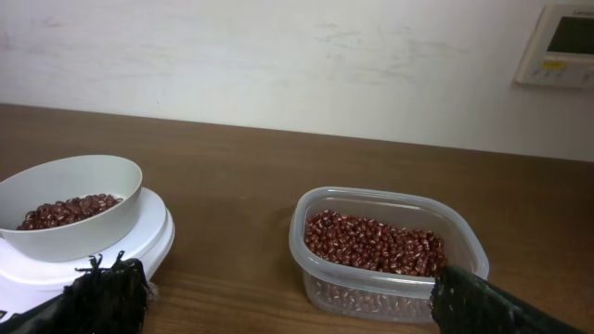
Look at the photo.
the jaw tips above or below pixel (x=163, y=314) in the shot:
above
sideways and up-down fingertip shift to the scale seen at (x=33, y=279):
213 millimetres to the left; 114 millimetres down
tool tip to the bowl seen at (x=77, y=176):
318 millimetres
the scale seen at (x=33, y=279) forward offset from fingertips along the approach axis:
109 millimetres
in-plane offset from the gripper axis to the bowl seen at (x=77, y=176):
230 millimetres to the left; 69 millimetres down
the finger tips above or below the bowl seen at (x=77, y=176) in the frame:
below
